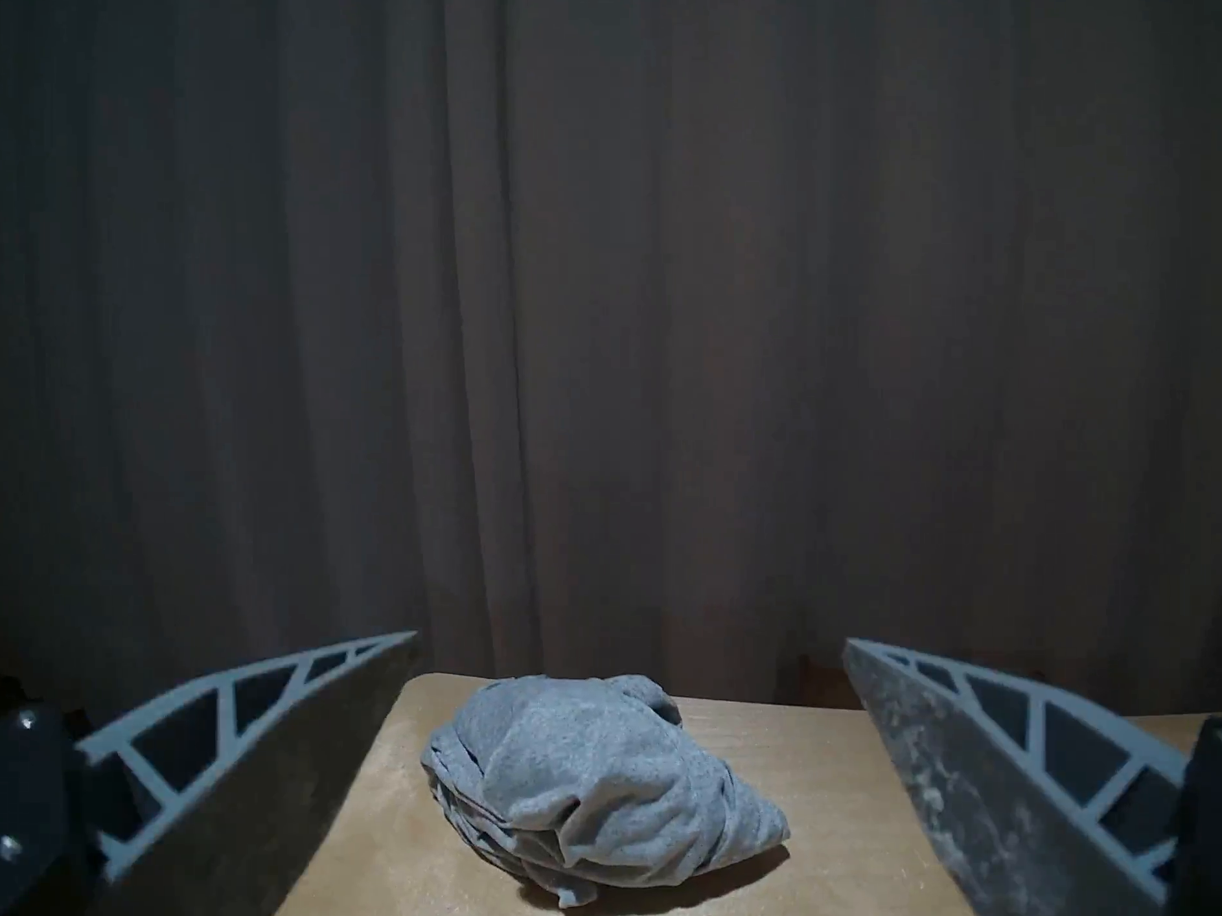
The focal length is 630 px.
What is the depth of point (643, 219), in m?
0.837
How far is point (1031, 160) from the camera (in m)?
0.734
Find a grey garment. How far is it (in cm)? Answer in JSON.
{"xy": [580, 785], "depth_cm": 23.2}
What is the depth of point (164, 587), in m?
1.123
